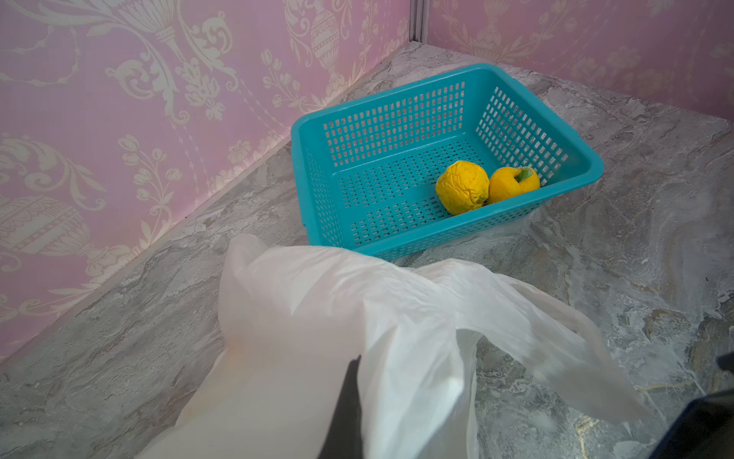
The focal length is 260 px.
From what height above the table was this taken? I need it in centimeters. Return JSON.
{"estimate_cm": 34.8}
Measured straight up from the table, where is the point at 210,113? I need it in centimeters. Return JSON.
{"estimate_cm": 11.1}
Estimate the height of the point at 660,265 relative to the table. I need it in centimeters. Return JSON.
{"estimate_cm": 0.0}
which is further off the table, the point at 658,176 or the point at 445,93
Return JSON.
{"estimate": "point at 445,93"}
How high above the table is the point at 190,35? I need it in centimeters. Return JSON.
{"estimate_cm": 21.0}
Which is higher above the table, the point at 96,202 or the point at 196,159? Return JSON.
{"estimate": "point at 96,202"}
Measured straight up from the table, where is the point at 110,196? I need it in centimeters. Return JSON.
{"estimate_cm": 9.1}
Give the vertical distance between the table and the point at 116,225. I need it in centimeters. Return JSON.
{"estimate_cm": 5.1}
